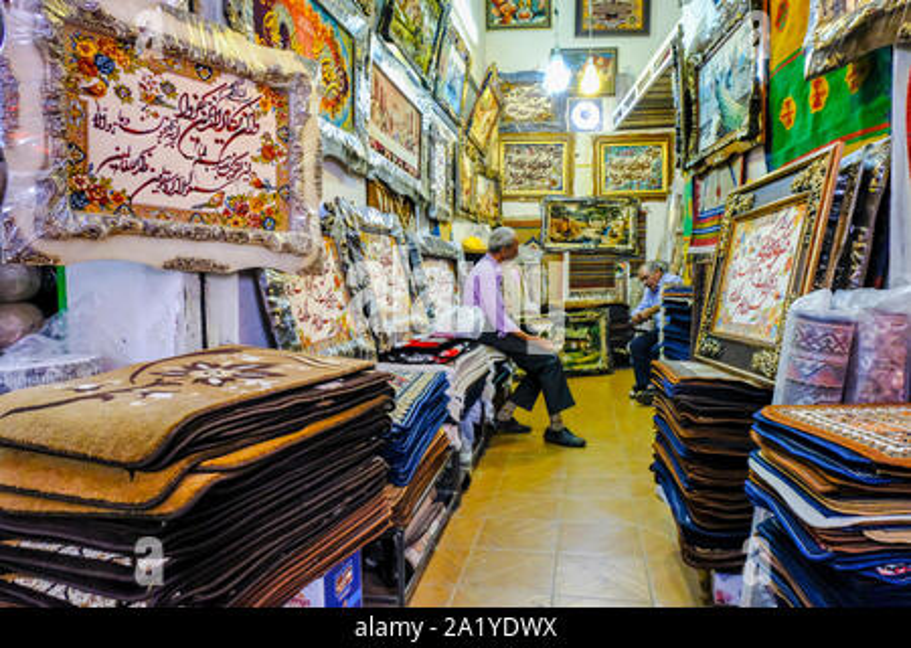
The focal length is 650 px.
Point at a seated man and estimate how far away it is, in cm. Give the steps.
Position in the image: (519, 345)
Endpoints: (490, 235), (557, 444)
Apparent size = √((557 − 490)² + (444 − 235)²) = 219 px
Actual size ≈ 141.2 cm
Depth = focal length × actual size / apparent size = 650 × 141.2 / 219 = 419.1 cm
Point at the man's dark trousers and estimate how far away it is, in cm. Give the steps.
Position in the image: (535, 373)
Endpoints: (494, 333), (567, 408)
Apparent size = √((567 − 494)² + (408 − 333)²) = 105 px
Actual size ≈ 68.1 cm
Depth = focal length × actual size / apparent size = 650 × 68.1 / 105 = 421.6 cm
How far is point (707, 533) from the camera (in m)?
1.936
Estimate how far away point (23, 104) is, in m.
1.378
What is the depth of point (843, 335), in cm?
151.2
